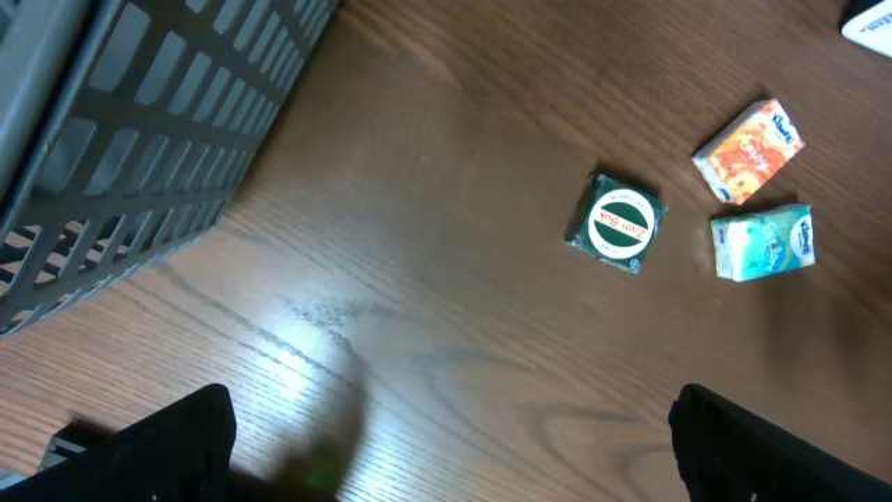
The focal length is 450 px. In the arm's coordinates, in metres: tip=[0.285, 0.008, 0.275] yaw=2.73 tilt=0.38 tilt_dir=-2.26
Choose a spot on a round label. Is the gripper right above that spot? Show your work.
Round label: pixel (620, 216)
Spot straight below the gripper: (410, 261)
Gap right in the image ~ 0.166 m
Gap up in the image ~ 0.040 m
Image right, in the arm's axes = (cos(yaw), sin(yaw)) = (cos(2.73), sin(2.73)) = (-0.916, 0.400)
Image up, in the arm's axes = (-sin(yaw), cos(yaw)) = (-0.400, -0.916)
Move = gap right * image right + gap up * image up = 0.166 * (-0.916, 0.400) + 0.040 * (-0.400, -0.916) = (-0.168, 0.030) m
New position = tip + move = (0.285, 0.008) + (-0.168, 0.030) = (0.117, 0.038) m
Distance to move = sqrt((-0.168)**2 + 0.030**2) = 0.171 m
Lined up (within 0.02 m)? 0.171 >= 0.02, so no
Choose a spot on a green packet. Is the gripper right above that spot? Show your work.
Green packet: pixel (763, 241)
Spot straight below the gripper: (410, 261)
Gap right in the image ~ 0.285 m
Gap up in the image ~ 0.021 m
Image right, in the arm's axes = (cos(yaw), sin(yaw)) = (cos(2.73), sin(2.73)) = (-0.916, 0.400)
Image up, in the arm's axes = (-sin(yaw), cos(yaw)) = (-0.400, -0.916)
Move = gap right * image right + gap up * image up = 0.285 * (-0.916, 0.400) + 0.021 * (-0.400, -0.916) = (-0.269, 0.095) m
New position = tip + move = (0.285, 0.008) + (-0.269, 0.095) = (0.016, 0.103) m
Distance to move = sqrt((-0.269)**2 + 0.095**2) = 0.285 m
Lined up (within 0.02 m)? 0.285 >= 0.02, so no
